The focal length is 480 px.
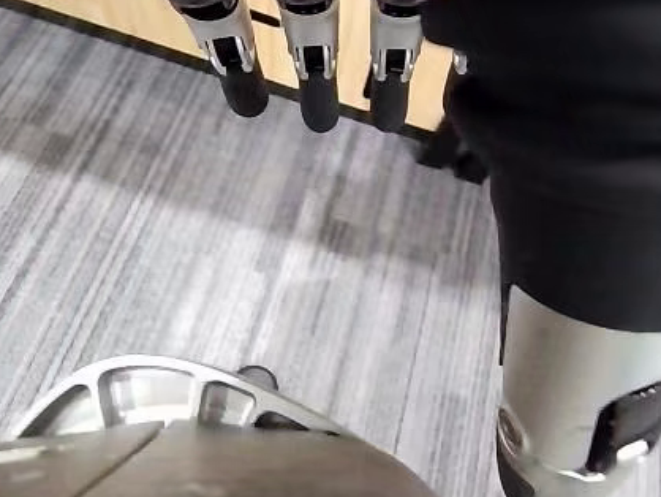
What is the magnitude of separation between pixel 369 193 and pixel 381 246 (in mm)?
80

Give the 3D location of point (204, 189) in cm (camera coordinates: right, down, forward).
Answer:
(-17.0, -8.2, 66.1)

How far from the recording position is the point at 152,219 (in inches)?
25.22

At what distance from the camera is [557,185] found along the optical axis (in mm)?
60

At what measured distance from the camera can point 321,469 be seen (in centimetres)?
17.1

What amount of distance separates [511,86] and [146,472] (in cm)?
16.6

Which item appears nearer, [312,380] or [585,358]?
[585,358]

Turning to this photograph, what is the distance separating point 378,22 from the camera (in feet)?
0.474

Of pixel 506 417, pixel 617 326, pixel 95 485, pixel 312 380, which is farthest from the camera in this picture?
pixel 312 380

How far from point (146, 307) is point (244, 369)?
141 mm

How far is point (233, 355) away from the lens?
0.584m

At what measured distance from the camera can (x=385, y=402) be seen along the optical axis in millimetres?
588

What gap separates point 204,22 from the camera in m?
0.136

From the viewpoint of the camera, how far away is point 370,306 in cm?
62.4

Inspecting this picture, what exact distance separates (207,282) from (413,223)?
28.8 centimetres

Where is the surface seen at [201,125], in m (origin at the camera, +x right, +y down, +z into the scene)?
(-0.183, -0.177, 0.694)

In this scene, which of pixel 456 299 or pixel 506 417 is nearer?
pixel 506 417

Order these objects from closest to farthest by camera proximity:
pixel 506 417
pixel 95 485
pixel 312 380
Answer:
pixel 506 417, pixel 95 485, pixel 312 380

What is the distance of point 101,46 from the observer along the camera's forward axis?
0.730 meters

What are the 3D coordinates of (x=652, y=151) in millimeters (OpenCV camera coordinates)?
(38, -11, 53)

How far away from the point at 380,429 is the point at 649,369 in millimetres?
540

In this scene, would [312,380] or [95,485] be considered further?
[312,380]

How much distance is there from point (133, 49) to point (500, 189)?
0.786m
